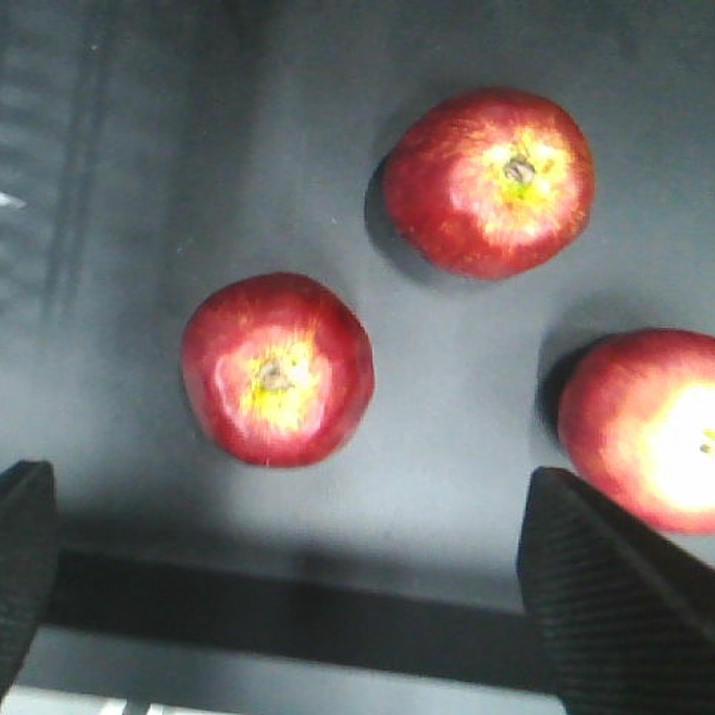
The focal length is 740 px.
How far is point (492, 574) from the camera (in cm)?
33.2
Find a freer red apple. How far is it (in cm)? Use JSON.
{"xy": [665, 413], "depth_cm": 26.0}
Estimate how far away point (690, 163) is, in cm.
32.0
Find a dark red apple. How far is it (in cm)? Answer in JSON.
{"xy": [490, 178], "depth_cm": 25.2}
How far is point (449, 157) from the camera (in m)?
0.256
